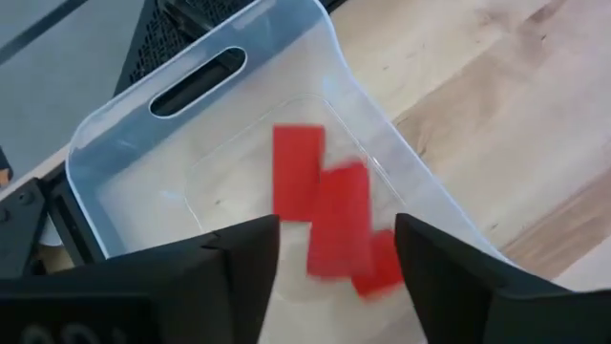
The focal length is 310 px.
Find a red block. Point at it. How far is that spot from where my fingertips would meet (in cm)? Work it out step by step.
Where the fingertips would meet: at (337, 229), depth: about 11.0 cm
Red block: at (298, 138), depth: about 20.0 cm
Forward = object depth - fingertip depth = 20.0 - 11.0 = 9.0 cm
Right of the fingertips: about -1.7 cm
Down from the fingertips: about -4.3 cm
Total distance = sqrt(forward^2 + right^2 + down^2) = sqrt(9.0^2 + (-1.7)^2 + (-4.3)^2) = 10.1 cm
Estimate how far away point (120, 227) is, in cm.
22.0
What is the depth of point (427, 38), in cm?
22.0
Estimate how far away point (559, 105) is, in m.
0.198
